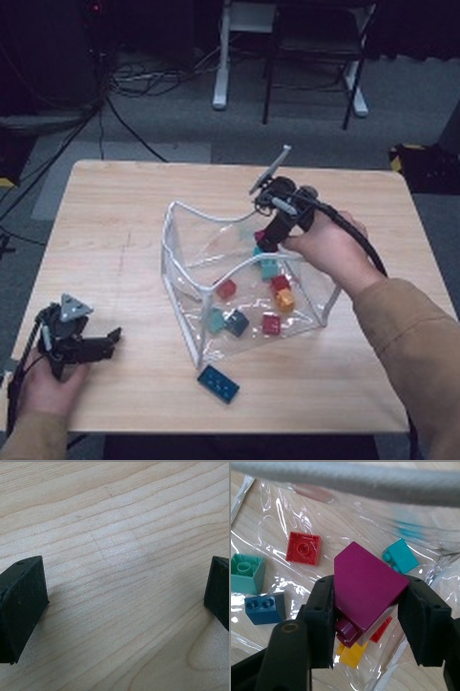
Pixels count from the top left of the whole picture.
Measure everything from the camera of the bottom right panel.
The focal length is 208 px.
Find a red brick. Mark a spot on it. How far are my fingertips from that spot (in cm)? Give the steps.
Where the fingertips would meet: at (367, 592), depth ~ 11.2 cm
Red brick: at (304, 548), depth ~ 21.6 cm
Ahead = object depth - fingertip depth = 21.6 - 11.2 = 10.4 cm
Right of the fingertips ~ -5.7 cm
Down from the fingertips ~ -3.8 cm
Distance = sqrt(ahead**2 + right**2 + down**2) = sqrt(10.4**2 + (-5.7)**2 + (-3.8)**2) = 12.5 cm
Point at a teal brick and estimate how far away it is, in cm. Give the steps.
Pixel: (400, 556)
Opposite edges: (390, 545), (408, 571)
Span in the image = sqrt((408 - 390)**2 + (571 - 545)**2) = 32 px
Real span ~ 3.1 cm
Distance from the camera = focal length * real span / span in the image = 208 * 3.1 / 32 = 20.2 cm
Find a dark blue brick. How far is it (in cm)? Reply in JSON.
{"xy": [264, 608], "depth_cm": 20.8}
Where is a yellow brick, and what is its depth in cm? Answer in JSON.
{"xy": [353, 654], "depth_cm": 20.6}
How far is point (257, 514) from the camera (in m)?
0.234
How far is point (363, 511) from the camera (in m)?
0.235
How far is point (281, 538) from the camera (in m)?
0.235
